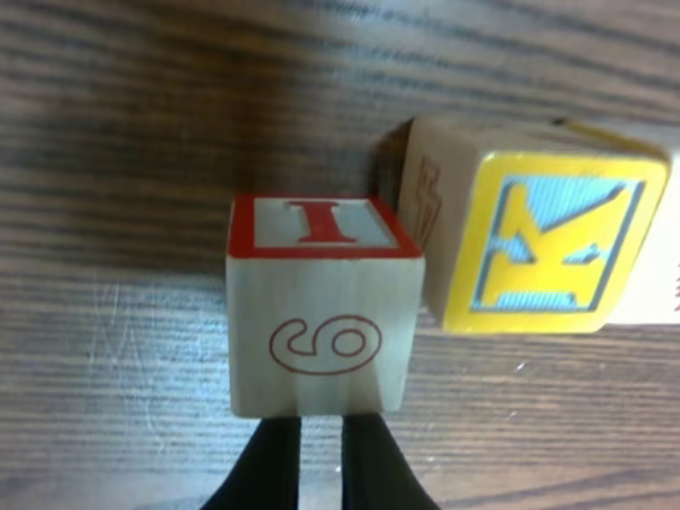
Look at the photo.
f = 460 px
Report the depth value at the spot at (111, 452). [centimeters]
The depth of the spot at (111, 452) is 11.4 centimeters.
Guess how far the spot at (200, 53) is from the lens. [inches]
Looking through the camera, the spot at (200, 53) is about 3.1 inches away.
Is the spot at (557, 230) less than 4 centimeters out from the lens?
No.
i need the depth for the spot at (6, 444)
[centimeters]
The spot at (6, 444) lies at roughly 10.7 centimeters from the camera.
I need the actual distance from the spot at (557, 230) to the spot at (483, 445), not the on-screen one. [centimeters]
Going straight from the spot at (557, 230) to the spot at (483, 445) covers 8.7 centimeters.
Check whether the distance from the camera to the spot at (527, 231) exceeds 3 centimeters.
Yes.
